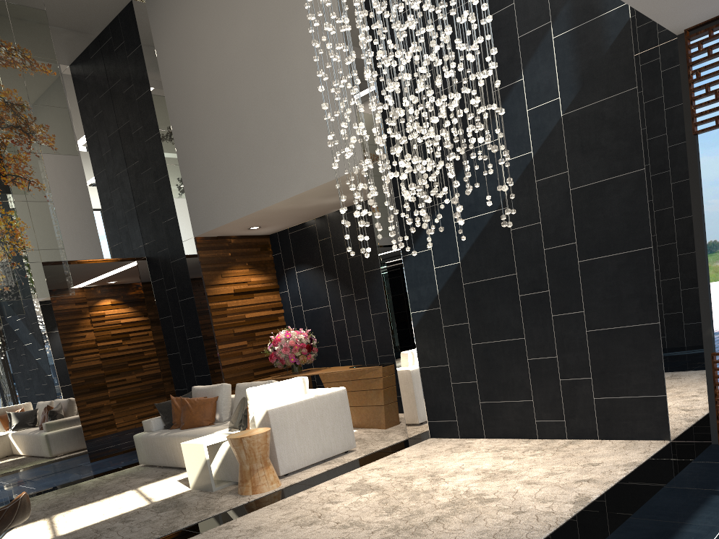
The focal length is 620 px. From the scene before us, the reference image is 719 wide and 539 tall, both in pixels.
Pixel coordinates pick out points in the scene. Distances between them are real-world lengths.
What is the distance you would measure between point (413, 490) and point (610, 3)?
3743 mm

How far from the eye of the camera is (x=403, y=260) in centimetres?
635

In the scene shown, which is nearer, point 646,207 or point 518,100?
point 646,207

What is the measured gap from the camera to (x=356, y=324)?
8623 mm

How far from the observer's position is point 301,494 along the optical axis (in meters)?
4.80

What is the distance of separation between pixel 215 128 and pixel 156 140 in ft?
4.53

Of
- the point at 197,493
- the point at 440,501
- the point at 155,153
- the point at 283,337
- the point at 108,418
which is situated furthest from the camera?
the point at 108,418

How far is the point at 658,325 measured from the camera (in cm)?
472

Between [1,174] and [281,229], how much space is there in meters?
3.54

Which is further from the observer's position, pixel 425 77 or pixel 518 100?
pixel 518 100

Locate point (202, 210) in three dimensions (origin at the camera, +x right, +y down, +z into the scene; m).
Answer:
(-2.07, -0.74, 8.62)

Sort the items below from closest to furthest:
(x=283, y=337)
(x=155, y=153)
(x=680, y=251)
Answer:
1. (x=680, y=251)
2. (x=283, y=337)
3. (x=155, y=153)

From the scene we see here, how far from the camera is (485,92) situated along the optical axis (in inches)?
224

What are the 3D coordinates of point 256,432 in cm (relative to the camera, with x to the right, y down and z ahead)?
(-89, 138, 523)

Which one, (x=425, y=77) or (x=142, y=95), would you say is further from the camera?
(x=142, y=95)

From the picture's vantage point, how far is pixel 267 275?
9580 mm

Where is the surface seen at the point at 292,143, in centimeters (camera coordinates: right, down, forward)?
(-73, -133, 734)

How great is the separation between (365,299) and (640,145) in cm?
433

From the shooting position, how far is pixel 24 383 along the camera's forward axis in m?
8.05

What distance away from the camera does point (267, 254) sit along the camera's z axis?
9658mm

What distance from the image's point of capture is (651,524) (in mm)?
3085

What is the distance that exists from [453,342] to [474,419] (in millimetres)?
769

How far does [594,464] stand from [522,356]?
1342 millimetres
